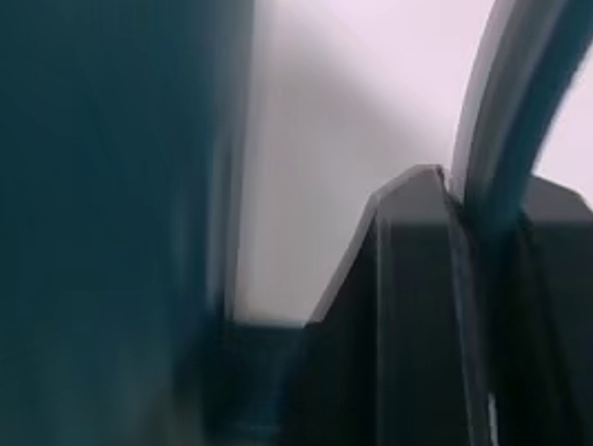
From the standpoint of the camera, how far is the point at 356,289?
0.234ft

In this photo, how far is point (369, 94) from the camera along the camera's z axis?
0.167 m

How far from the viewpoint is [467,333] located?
0.065m

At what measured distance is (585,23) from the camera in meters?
0.064

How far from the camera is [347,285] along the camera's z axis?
0.235ft

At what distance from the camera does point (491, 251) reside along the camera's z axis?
7.6 centimetres

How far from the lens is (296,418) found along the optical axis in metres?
0.064

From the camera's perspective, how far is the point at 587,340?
64mm

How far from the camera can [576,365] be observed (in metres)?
0.063
